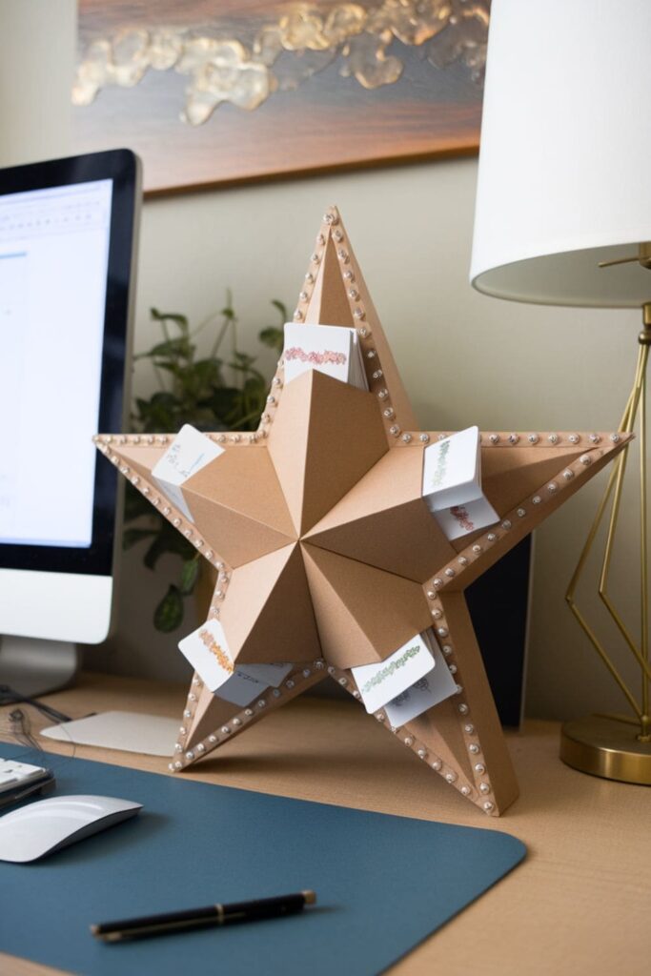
The black pen at x=202, y=917: how long?
Answer:
13.0 cm
Planning a pinch grasp on the black pen at x=202, y=917: how wide is it?
Answer:
1.0 cm
What's the depth of the black pen at x=202, y=917 in this frame?
Answer:
86.8 cm
What's the depth to the white business card at x=184, y=463?
Answer:
113.2 cm
